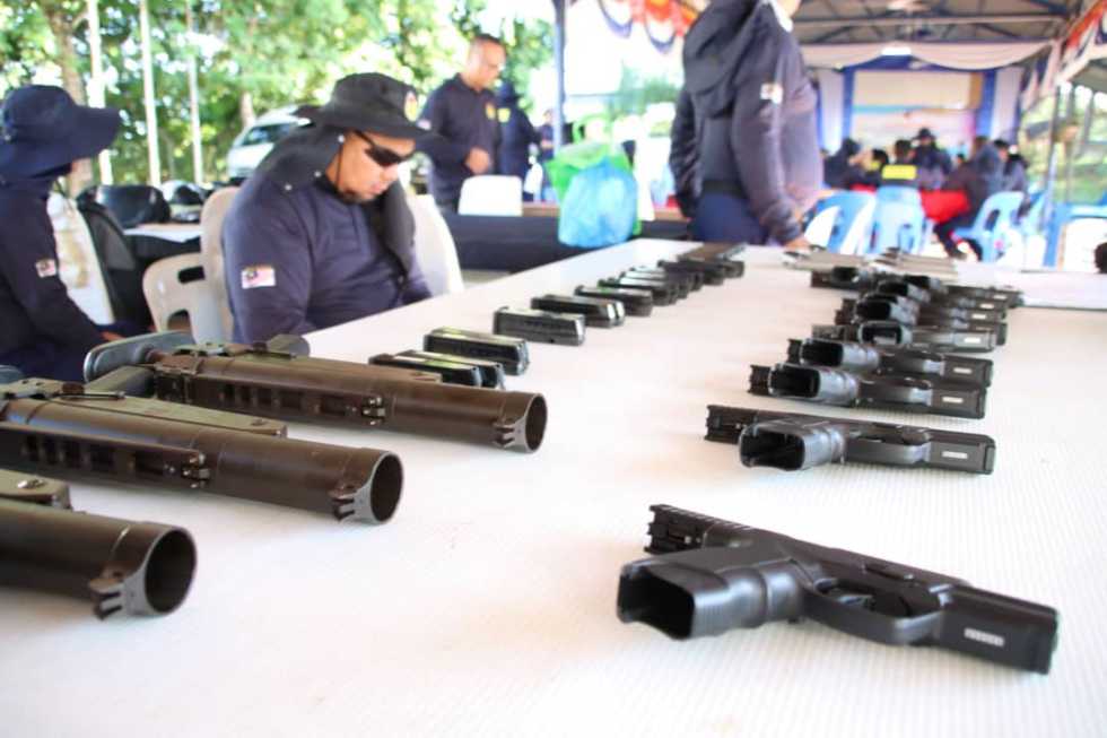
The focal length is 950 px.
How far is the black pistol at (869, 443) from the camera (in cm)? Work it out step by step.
Edges: (705, 432), (994, 463)
Physical size ~ 29.7 cm
Apparent size = sqrt((994 - 705)**2 + (463 - 432)**2) = 291 px
Depth = focal length * physical size / apparent size = 950 * 29.7 / 291 = 97.0 cm
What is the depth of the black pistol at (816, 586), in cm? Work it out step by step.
Edges: (627, 563), (1050, 669)
Physical size ~ 27.9 cm
Apparent size = sqrt((1050 - 627)**2 + (669 - 563)**2) = 436 px
Depth = focal length * physical size / apparent size = 950 * 27.9 / 436 = 60.8 cm
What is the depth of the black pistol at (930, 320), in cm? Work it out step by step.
Edges: (840, 306), (1007, 327)
Physical size ~ 29.7 cm
Apparent size = sqrt((1007 - 840)**2 + (327 - 306)**2) = 168 px
Depth = focal length * physical size / apparent size = 950 * 29.7 / 168 = 167.9 cm
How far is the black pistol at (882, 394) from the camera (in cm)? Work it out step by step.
Edges: (749, 377), (985, 406)
Physical size ~ 29.7 cm
Apparent size = sqrt((985 - 749)**2 + (406 - 377)**2) = 238 px
Depth = focal length * physical size / apparent size = 950 * 29.7 / 238 = 118.6 cm
